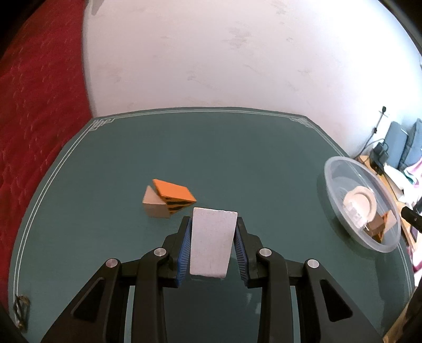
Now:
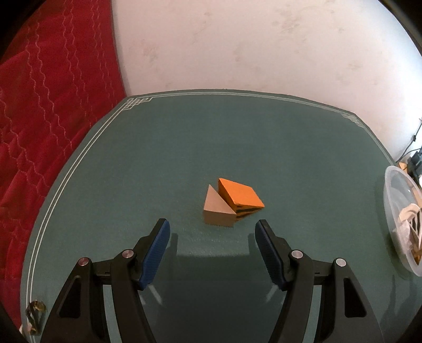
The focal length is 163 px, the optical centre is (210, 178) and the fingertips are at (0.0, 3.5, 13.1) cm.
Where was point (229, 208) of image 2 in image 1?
[161, 201]
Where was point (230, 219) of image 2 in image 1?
[164, 211]
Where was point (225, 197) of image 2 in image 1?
[158, 192]
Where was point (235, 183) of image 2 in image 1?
[167, 183]
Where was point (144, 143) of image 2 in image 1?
[106, 159]
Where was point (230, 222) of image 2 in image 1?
[166, 213]
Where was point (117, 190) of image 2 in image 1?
[85, 197]
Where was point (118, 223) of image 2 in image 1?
[86, 222]
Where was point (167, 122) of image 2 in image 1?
[125, 141]
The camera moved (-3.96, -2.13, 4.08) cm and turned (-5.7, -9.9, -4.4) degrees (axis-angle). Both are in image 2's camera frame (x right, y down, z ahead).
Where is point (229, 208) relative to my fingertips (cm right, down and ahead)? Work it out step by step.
Same point in image 1: (161, 201)
Lens distortion: too large to triangulate
Depth ~ 13.6 cm
Right of the camera = (x - centre x) * depth / focal length = (229 - 210) * 13.6 / 163 = 1.6 cm
Down from the camera = (y - centre y) * depth / focal length = (208 - 178) * 13.6 / 163 = 2.5 cm
Offset = (right, down, depth) - fingertips = (1.6, 2.5, 13.6) - (0.0, 3.5, 13.1) = (1.6, -1.0, 0.5) cm
Between the fingers? maybe
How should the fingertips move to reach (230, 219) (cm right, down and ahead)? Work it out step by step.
Same point in image 1: (164, 211)
Lens distortion: too large to triangulate
Depth ~ 14.3 cm
Right of the camera = (x - centre x) * depth / focal length = (230 - 210) * 14.3 / 163 = 1.8 cm
Down from the camera = (y - centre y) * depth / focal length = (219 - 178) * 14.3 / 163 = 3.6 cm
Offset = (right, down, depth) - fingertips = (1.8, 3.6, 14.3) - (0.0, 3.5, 13.1) = (1.8, 0.1, 1.2) cm
Between the fingers? maybe
